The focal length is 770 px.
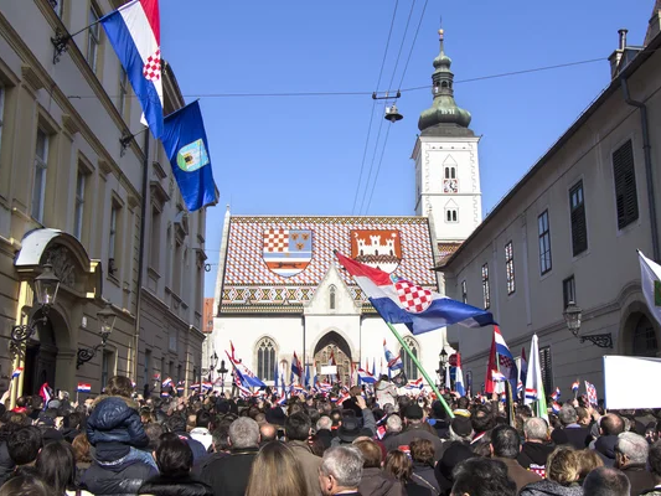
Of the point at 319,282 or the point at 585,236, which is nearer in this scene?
the point at 585,236

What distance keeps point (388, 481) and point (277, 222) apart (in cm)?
5981

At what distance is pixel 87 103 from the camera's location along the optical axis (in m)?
16.4

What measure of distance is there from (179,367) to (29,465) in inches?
993

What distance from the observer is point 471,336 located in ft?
116

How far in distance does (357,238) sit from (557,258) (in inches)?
1626

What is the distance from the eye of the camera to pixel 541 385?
37.5 feet

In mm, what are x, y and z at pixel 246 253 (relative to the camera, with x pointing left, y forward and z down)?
(6876, 62657, 456)

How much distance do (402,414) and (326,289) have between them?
49.2 metres

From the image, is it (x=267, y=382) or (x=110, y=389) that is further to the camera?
(x=267, y=382)

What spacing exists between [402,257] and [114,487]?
2296 inches

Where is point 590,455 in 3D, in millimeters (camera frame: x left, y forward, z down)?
(-1716, 5022, 1369)

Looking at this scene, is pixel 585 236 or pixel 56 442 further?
pixel 585 236

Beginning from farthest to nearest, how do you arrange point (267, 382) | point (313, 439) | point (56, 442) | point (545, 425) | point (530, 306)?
point (267, 382) > point (530, 306) > point (313, 439) > point (545, 425) > point (56, 442)

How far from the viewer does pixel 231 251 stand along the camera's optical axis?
6255 cm

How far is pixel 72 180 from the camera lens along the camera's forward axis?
15678 mm

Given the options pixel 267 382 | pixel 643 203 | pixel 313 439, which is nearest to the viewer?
pixel 313 439

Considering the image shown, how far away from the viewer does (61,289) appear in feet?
46.7

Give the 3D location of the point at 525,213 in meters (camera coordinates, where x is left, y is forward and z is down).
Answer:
(-6.71, 26.30, -1.17)

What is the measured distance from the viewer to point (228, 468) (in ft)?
16.8

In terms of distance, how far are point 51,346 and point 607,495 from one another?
13296 millimetres

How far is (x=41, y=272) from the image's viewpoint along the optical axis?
12.6 m

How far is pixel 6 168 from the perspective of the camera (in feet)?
40.4
